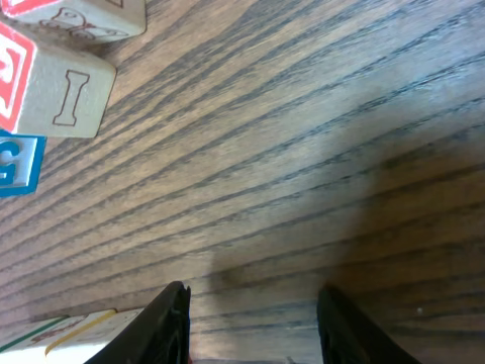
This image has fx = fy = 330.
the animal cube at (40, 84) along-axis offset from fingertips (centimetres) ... 3.2
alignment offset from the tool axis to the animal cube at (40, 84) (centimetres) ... 7.0 left; 5.6 up
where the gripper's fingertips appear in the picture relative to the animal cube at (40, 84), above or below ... below
